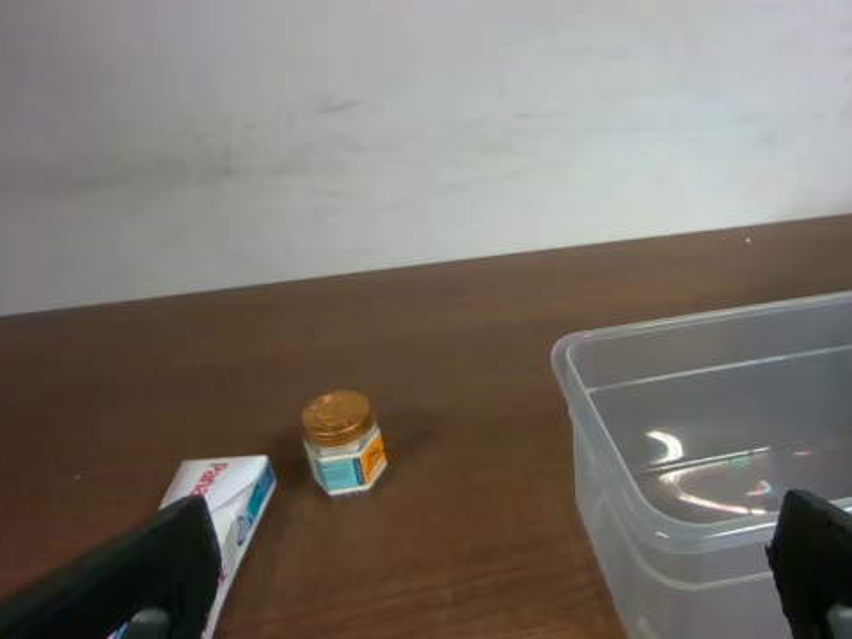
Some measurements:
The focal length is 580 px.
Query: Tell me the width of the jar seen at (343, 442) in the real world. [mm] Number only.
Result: 41
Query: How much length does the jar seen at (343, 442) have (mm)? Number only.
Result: 59
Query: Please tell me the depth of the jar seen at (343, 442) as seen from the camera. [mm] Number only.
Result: 318
